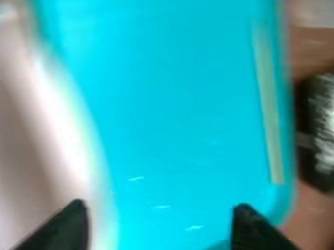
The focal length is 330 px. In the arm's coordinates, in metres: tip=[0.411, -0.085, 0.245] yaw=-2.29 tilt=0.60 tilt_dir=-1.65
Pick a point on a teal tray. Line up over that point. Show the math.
Teal tray: at (170, 69)
Going straight down, the gripper lands at: (35, 108)
Error right in the picture ~ 0.148 m
Error up in the picture ~ 0.036 m
Picture right, in the arm's axes = (cos(yaw), sin(yaw)) = (cos(-2.29), sin(-2.29)) = (-0.659, -0.752)
Picture up, in the arm's axes = (-sin(yaw), cos(yaw)) = (0.752, -0.659)
Move = error right * picture right + error up * picture up = 0.148 * (-0.659, -0.752) + 0.036 * (0.752, -0.659) = (-0.070, -0.135) m
Goal = tip + move = (0.411, -0.085) + (-0.070, -0.135) = (0.341, -0.220) m
Length of the move = sqrt((-0.070)**2 + (-0.135)**2) = 0.152 m
Lined up before moving (within 0.02 m)? 0.152 >= 0.02, so no
